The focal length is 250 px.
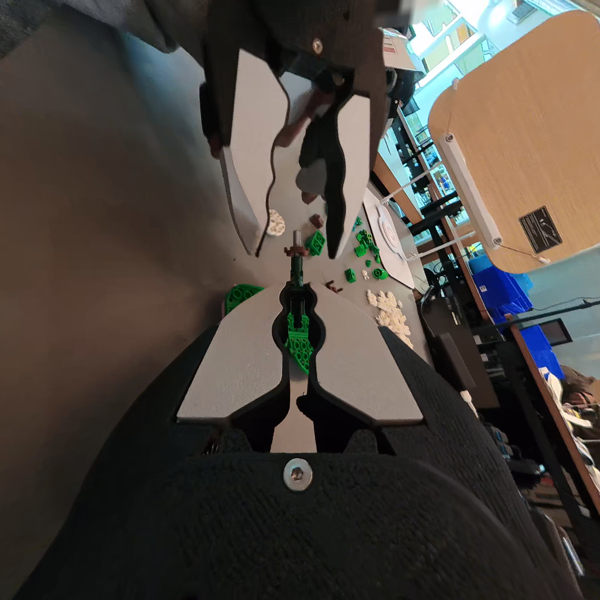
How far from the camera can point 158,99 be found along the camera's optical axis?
7.44 inches

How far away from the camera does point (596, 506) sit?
1.034 metres

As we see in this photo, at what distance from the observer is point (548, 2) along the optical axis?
129.51 inches

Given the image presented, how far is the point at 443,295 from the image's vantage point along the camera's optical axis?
7.849ft

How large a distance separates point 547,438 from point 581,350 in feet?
7.803

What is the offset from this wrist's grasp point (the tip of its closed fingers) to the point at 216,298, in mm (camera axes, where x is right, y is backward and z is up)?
(-54, -21, -7)

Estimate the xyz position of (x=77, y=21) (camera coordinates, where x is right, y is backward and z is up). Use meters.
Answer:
(-0.142, -0.161, 0.178)

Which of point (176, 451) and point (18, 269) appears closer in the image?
point (176, 451)

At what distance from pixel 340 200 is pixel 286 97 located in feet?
0.192

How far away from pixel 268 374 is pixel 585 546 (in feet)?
6.016

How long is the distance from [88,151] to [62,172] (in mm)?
23

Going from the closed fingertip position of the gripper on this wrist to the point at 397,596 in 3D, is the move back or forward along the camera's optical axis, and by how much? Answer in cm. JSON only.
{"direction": "back", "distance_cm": 10.8}

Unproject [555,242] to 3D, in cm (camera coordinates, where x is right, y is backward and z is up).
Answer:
(42.8, -42.1, 9.5)

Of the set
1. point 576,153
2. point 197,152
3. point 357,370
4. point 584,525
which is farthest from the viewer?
point 584,525

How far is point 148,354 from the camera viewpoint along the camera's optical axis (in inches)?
4.87

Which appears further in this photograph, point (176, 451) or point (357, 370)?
point (357, 370)

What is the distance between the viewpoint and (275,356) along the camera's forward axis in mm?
82

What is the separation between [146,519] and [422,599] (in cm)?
4.5

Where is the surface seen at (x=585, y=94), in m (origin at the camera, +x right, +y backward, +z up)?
(0.425, -0.374, 0.305)

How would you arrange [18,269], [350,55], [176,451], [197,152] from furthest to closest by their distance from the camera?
[197,152], [350,55], [18,269], [176,451]

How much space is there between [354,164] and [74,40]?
7.40 inches

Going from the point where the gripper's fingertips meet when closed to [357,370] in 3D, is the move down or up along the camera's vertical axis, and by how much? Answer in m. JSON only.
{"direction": "down", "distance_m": 0.030}

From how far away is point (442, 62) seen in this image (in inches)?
183.64

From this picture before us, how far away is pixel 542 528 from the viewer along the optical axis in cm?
29.0

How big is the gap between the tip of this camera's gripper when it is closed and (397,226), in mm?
610

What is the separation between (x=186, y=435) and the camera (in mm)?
60
